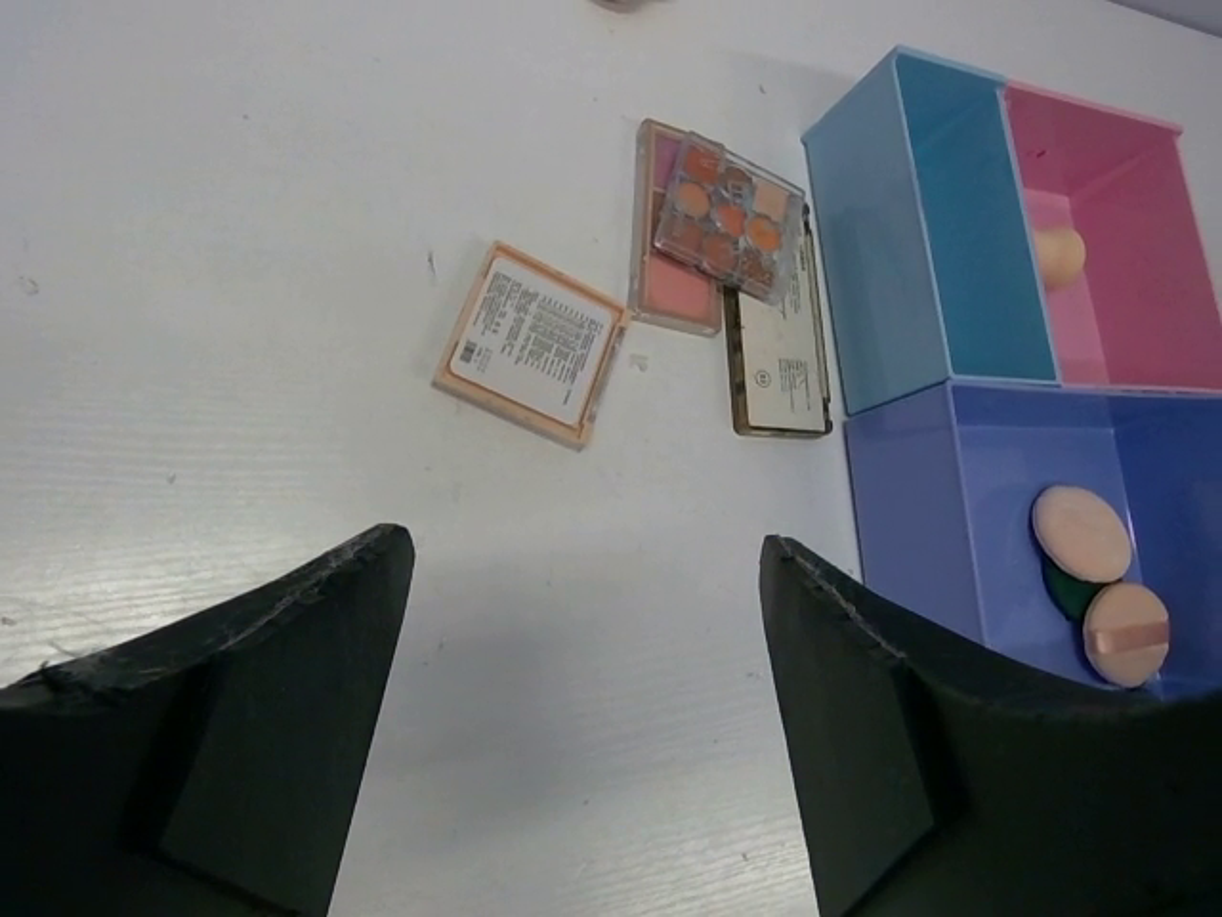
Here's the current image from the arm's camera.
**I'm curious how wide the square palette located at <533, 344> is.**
0.068 m

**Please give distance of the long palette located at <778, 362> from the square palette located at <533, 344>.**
0.126 m

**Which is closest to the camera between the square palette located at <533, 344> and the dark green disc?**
The square palette

